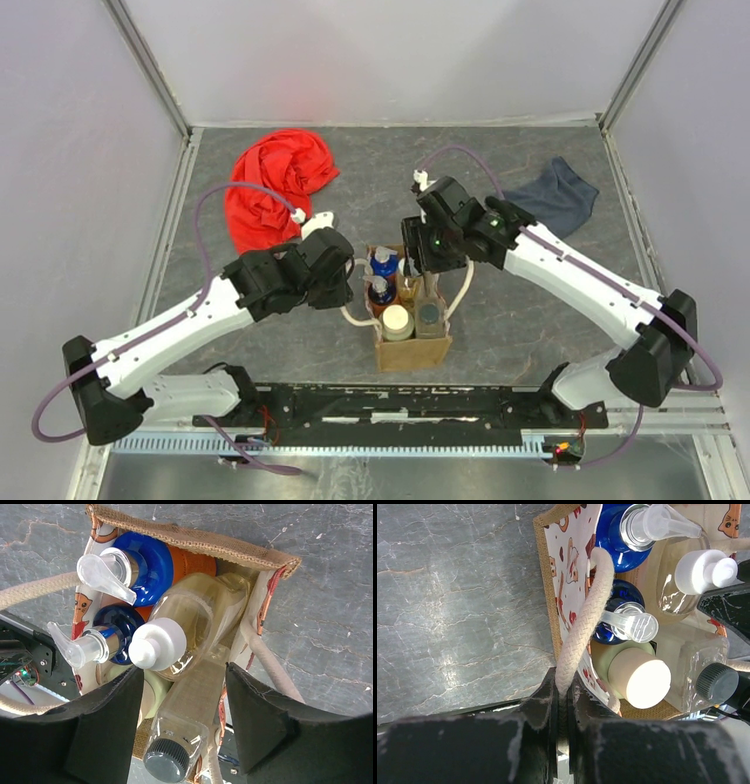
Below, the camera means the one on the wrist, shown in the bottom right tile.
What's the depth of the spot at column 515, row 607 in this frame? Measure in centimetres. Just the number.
29.3
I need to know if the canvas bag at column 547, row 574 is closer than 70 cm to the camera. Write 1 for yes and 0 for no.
1
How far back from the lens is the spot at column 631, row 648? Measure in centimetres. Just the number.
21.6
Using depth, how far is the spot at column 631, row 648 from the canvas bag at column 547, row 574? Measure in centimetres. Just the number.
14.6
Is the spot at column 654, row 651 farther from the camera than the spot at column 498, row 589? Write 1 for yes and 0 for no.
0
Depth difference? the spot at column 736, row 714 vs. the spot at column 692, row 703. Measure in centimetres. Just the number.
21.6
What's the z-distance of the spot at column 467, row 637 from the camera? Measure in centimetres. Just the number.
28.4
